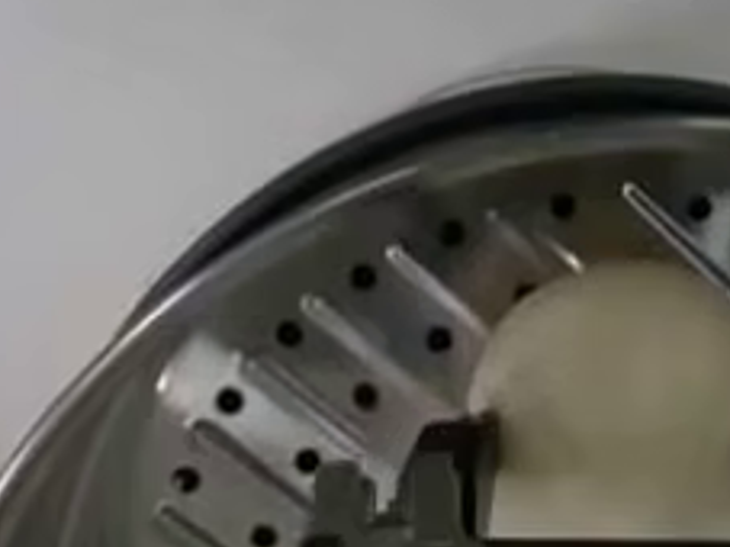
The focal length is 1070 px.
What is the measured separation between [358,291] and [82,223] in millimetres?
184

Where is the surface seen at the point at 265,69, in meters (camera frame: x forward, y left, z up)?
(0.406, 0.035, 0.076)

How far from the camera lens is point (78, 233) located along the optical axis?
0.423 m

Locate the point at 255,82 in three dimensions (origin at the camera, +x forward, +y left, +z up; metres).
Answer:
(0.408, 0.039, 0.071)

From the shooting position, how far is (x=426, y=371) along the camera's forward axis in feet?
0.939

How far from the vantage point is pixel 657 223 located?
0.270 m

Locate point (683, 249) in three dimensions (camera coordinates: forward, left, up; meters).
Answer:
(0.270, -0.083, 0.006)

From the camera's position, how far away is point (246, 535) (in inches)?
11.62

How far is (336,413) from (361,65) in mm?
163

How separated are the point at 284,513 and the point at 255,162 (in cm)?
16.1

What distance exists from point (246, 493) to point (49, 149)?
0.600 feet

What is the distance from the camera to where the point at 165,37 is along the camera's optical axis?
405 millimetres

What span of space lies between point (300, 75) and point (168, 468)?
0.572 ft

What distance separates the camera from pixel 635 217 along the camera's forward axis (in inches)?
10.67

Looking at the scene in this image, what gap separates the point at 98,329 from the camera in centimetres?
43.2

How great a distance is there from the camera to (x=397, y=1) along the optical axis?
0.398 meters

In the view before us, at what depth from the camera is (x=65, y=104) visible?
41.2 cm
